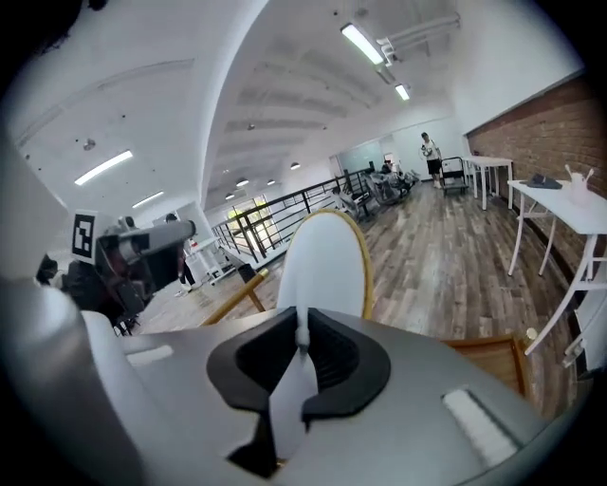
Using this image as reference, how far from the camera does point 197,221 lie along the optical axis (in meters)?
4.970

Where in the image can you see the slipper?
(293, 397)

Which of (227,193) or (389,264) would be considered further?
(227,193)

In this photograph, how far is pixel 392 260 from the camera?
4.738 feet

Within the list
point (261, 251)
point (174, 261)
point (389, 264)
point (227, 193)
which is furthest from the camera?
point (227, 193)

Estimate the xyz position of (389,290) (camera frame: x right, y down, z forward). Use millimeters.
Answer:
(752, 467, 1100)

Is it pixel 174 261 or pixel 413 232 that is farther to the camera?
pixel 413 232

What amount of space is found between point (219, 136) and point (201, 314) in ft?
8.287

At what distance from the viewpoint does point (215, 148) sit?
184.7 centimetres

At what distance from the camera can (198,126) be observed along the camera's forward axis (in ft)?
5.791

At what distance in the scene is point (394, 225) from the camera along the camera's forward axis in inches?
85.43

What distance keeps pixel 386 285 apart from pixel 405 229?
1237mm

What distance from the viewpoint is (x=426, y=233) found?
1.595 m

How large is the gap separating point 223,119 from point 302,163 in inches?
166.12

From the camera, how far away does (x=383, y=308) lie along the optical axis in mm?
973

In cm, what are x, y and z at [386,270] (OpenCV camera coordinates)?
(86.8, 33.9, 135.2)

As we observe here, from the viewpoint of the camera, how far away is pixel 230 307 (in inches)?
13.39

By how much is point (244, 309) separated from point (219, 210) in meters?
4.910
